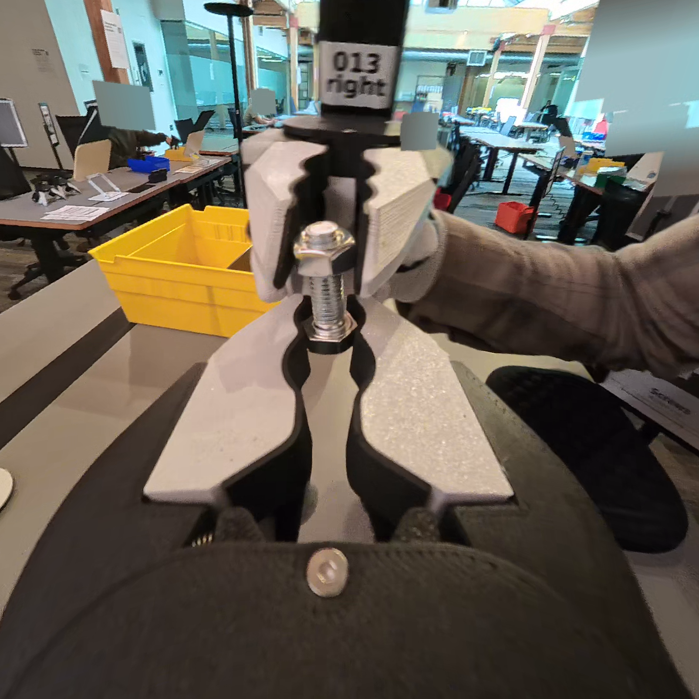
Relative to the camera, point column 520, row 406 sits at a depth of 356 millimetres.
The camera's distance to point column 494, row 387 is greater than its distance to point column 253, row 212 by 271 millimetres.
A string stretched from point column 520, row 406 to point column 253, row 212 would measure 331 millimetres.
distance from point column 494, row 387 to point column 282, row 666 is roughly 369 millimetres
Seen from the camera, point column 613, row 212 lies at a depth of 2206 millimetres.
